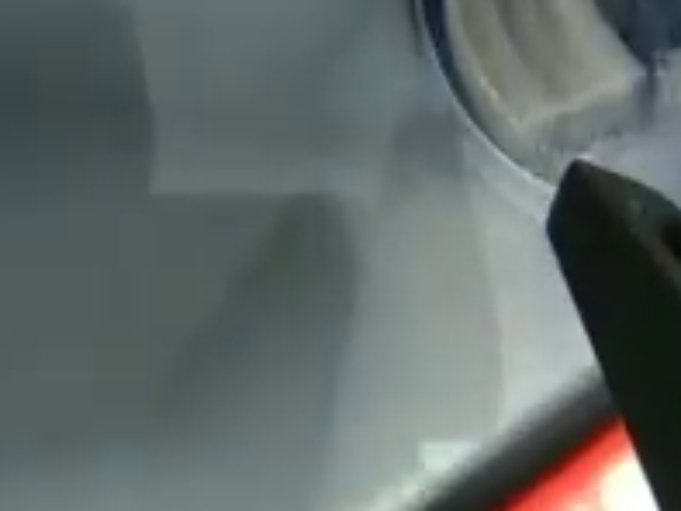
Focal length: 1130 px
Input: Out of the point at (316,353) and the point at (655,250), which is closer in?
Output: point at (655,250)
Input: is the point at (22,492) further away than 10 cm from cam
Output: yes
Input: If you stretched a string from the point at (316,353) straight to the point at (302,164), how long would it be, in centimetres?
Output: 2.7
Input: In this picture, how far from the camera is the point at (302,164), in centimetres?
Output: 16.9
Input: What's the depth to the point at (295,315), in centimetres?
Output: 16.6
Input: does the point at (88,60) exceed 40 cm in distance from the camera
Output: no
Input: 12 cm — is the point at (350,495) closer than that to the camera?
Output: no
